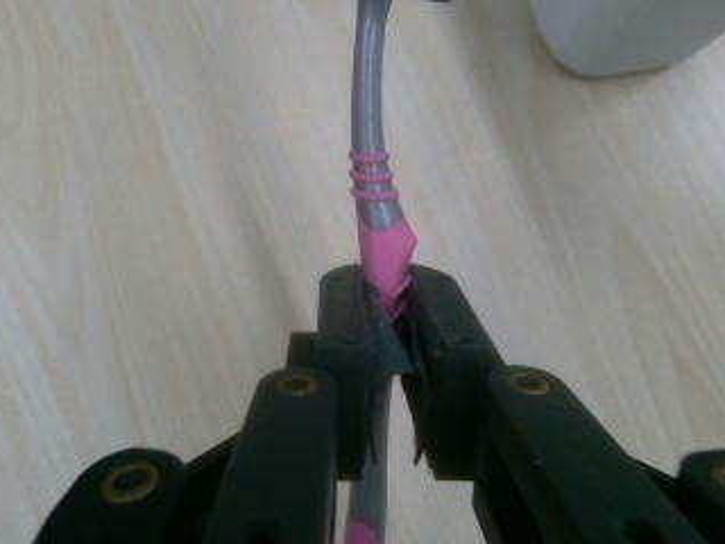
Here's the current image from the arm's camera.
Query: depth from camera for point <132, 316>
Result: 6.4 in
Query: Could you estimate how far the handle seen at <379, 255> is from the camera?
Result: 3.7 in
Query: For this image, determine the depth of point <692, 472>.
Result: 2.3 in
